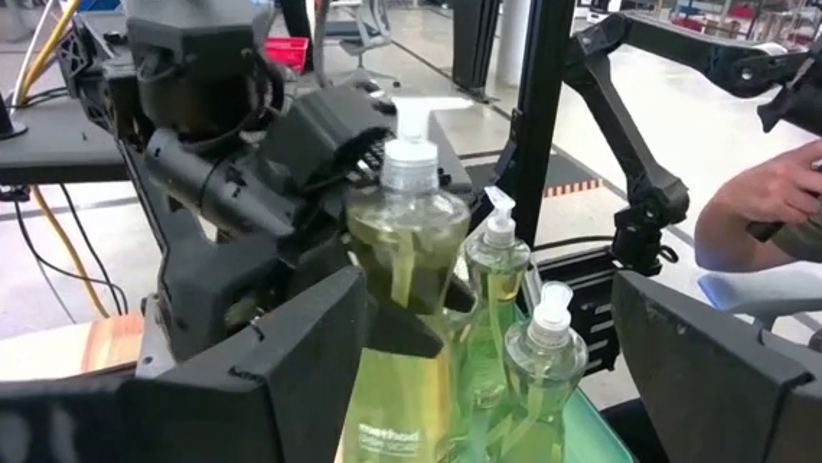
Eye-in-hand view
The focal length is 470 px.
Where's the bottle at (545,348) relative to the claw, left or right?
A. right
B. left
A
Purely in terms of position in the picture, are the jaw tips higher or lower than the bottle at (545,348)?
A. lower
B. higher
B
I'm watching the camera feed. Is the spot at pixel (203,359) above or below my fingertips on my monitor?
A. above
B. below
B
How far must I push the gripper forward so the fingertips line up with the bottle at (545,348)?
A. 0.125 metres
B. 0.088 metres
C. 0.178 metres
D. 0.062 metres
C
